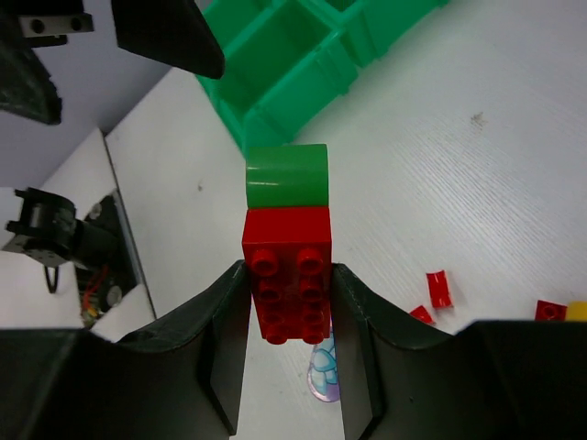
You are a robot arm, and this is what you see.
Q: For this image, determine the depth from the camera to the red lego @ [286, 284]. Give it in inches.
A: ~5.3 inches
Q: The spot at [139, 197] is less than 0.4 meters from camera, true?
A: no
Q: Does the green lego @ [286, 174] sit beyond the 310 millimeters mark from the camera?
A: no
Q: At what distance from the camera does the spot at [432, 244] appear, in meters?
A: ~0.333 meters
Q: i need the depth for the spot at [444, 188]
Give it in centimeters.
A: ~34.4 centimeters
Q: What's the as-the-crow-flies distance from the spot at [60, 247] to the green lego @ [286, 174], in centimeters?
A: ~45.1 centimeters
